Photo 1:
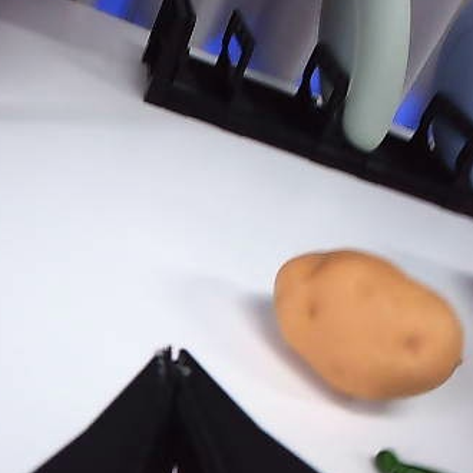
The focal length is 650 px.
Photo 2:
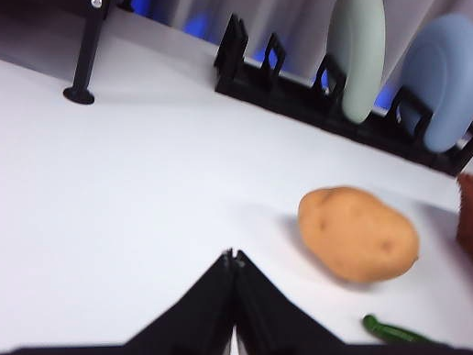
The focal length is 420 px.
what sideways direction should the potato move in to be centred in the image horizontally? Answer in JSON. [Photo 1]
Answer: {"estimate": "left"}
